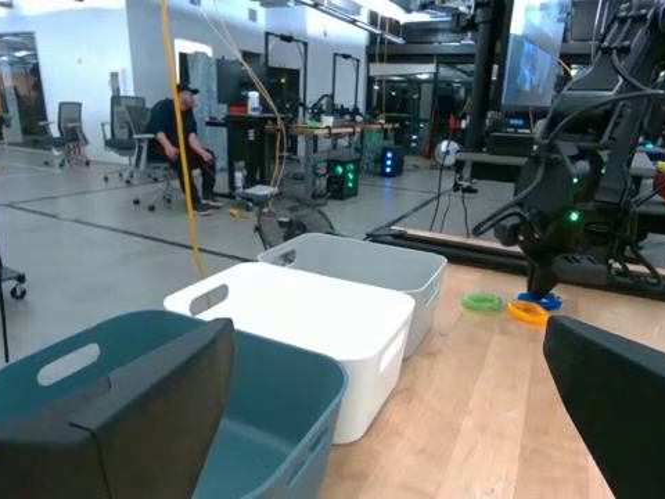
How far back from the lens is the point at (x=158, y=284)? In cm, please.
Approx. 270.8 cm.
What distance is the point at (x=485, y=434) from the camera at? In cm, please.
Approx. 35.3 cm.
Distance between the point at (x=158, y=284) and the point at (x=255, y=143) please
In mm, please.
Approx. 2397 mm.
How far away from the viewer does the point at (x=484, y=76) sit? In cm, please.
Approx. 112.6 cm.
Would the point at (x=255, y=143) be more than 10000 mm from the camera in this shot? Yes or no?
No.
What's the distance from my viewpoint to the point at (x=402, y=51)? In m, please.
Approx. 5.270 m.
